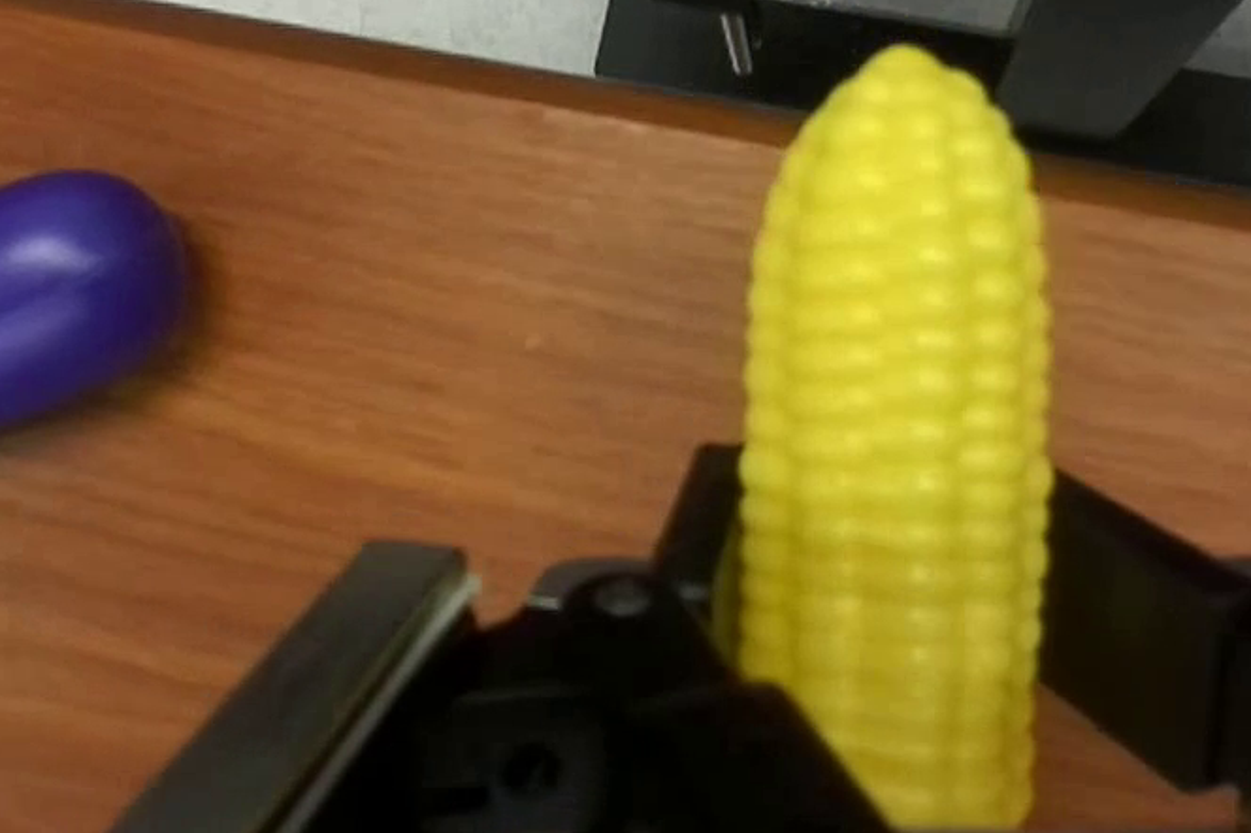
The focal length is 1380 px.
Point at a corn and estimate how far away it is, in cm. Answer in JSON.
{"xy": [895, 440], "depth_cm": 14.3}
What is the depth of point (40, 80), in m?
0.24
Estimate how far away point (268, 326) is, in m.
0.23
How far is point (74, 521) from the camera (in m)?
0.23
